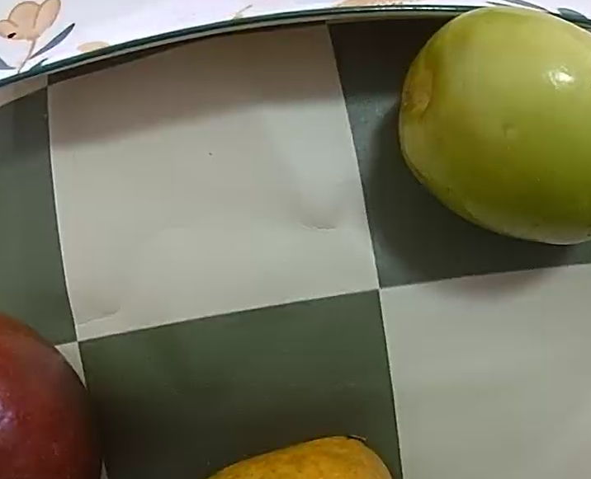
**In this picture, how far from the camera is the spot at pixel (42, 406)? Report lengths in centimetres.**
approx. 8.8cm

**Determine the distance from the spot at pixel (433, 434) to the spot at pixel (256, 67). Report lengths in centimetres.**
approx. 10.7cm

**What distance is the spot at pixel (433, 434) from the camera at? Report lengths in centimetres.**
approx. 11.9cm

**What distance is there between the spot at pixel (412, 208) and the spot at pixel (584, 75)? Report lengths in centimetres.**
approx. 5.7cm

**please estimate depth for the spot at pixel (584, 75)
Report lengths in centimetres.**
approx. 8.2cm

